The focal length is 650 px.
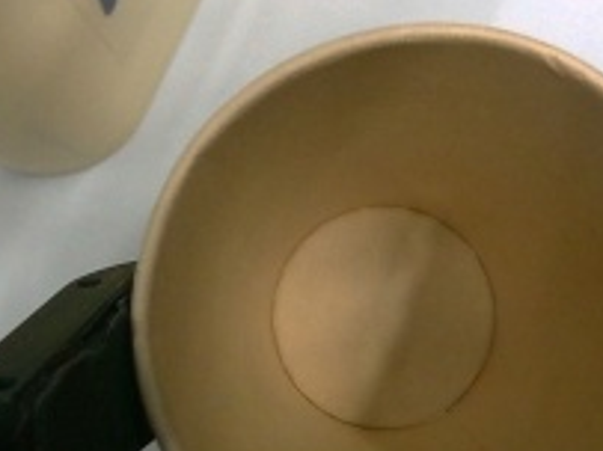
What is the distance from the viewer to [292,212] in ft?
0.400

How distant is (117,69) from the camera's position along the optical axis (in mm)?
142

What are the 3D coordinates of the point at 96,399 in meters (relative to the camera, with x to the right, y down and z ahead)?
(-0.023, 0.019, 0.072)

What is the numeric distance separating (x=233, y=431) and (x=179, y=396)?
0.014 meters

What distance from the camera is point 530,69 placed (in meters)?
0.075

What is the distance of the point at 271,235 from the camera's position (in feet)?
0.394

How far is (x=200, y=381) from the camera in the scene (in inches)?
3.29

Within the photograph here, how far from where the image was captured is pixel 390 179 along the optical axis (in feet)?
0.420

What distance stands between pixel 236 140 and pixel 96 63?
0.065 m

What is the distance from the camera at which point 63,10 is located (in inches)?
4.41

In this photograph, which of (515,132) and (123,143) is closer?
(515,132)

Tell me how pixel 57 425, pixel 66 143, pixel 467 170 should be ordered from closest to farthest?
pixel 57 425 → pixel 467 170 → pixel 66 143

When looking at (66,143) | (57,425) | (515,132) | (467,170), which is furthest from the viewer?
(66,143)

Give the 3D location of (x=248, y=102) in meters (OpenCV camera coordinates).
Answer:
(-0.006, -0.014, 0.074)

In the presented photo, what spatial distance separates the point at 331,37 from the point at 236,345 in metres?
0.095

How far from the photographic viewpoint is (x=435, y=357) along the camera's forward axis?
6.02 inches

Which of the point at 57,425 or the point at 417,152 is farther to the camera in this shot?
the point at 417,152

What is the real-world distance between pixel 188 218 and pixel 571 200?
0.179ft

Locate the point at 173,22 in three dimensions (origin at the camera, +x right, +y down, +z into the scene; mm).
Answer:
(-30, -48, 160)

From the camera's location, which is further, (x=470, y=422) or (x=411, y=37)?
(x=470, y=422)

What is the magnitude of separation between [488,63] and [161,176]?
106mm

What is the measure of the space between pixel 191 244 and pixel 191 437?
0.079 ft

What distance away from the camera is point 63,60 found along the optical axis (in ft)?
0.397
